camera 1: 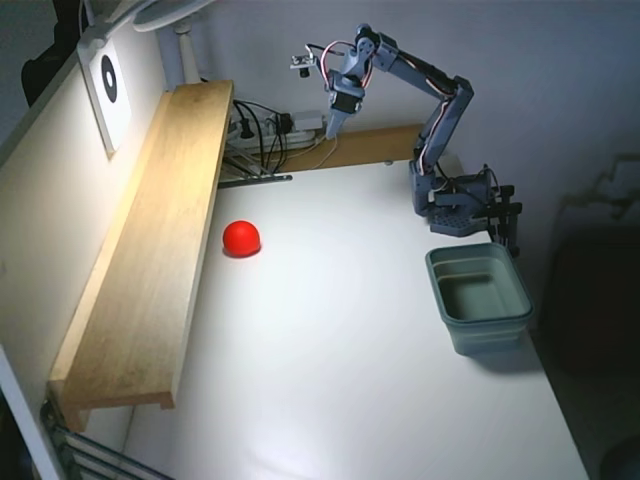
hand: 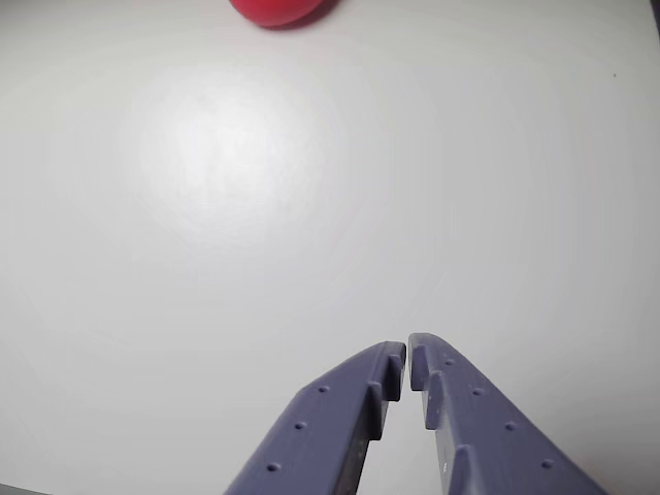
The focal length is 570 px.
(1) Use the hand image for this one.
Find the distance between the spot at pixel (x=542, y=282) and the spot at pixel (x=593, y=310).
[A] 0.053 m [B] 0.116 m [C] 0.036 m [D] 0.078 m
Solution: [C]
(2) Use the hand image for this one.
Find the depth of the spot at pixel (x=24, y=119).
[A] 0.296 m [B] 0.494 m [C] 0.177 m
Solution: [A]
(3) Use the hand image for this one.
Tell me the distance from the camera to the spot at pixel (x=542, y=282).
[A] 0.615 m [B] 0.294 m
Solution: [B]
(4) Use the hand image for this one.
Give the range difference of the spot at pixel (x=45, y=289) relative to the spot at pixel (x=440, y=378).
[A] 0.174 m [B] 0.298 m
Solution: [A]
